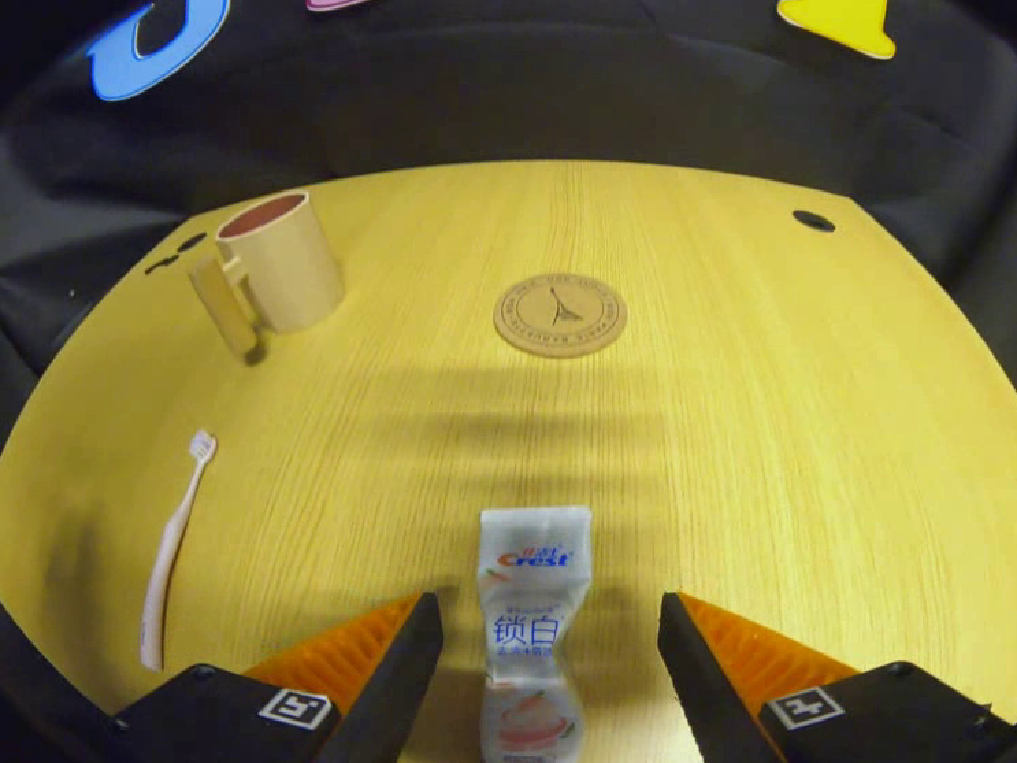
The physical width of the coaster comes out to 9.0 cm.
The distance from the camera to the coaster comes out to 29.6 cm.
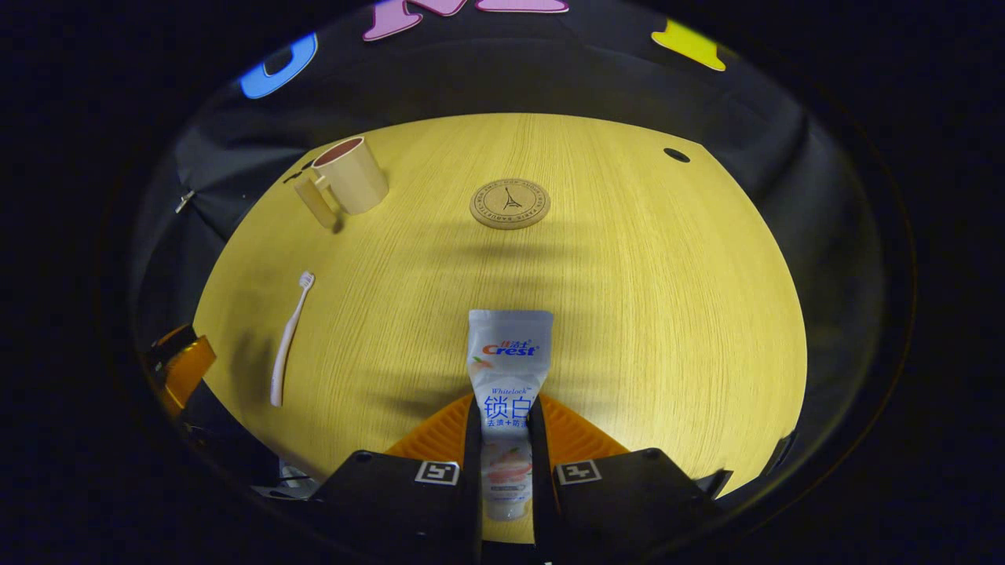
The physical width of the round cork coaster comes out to 9.1 cm.
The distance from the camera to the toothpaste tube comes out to 14.1 cm.
